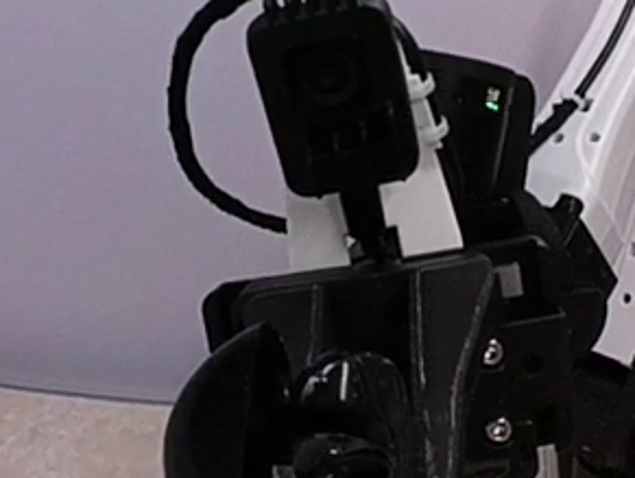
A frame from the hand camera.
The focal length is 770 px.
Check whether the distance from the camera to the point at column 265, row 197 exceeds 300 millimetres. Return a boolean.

True

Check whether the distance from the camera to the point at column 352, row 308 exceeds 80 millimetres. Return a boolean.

True

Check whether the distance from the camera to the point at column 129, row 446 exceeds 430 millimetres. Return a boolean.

True

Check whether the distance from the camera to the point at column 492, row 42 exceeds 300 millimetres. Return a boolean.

True

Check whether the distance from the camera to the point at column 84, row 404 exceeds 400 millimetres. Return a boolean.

True

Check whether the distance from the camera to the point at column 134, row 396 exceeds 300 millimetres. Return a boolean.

True

